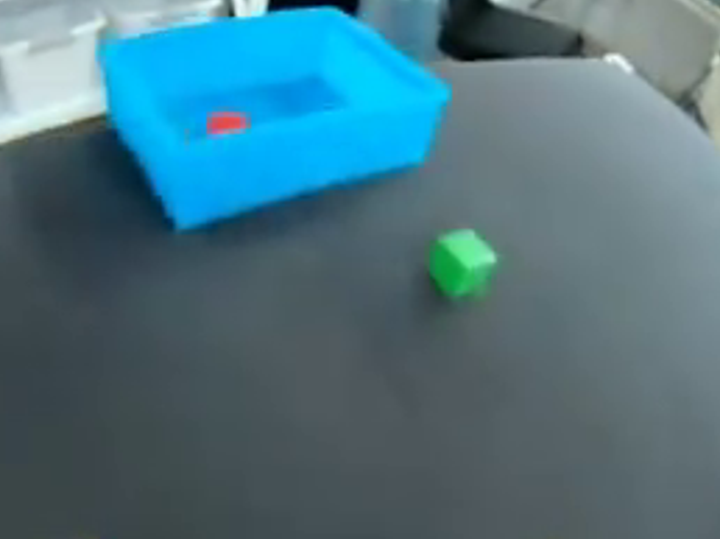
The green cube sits 37.2 centimetres from the camera.
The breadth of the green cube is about 4.8 centimetres.
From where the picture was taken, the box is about 36.9 centimetres away.
